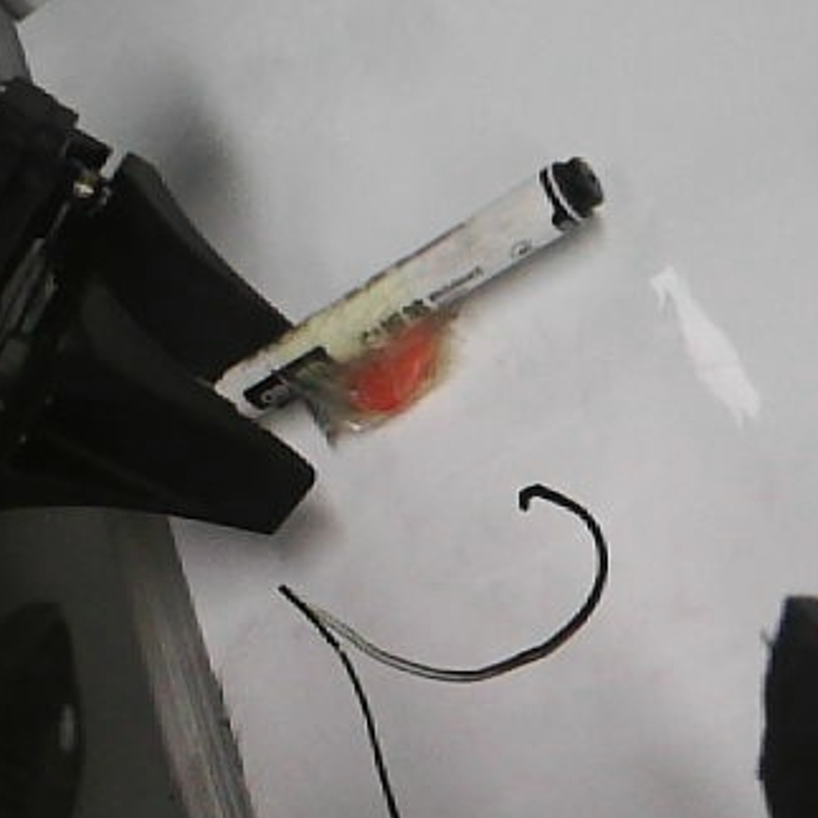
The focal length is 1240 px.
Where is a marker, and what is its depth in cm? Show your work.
Pixel: (540, 213)
Edge pixels: (395, 263), (426, 315)
Size in pixels = sqrt((426 - 395)^2 + (315 - 263)^2) = 61 px
Actual size: about 1.5 cm
Distance from the camera = focal length * actual size / size in pixels = 1240 * 1.5 / 61 = 30.5 cm
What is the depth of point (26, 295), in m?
0.259
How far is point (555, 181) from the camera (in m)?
0.283
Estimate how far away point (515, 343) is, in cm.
30.8
